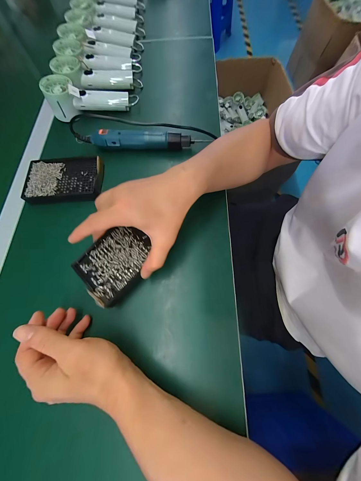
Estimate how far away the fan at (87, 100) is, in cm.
39.7
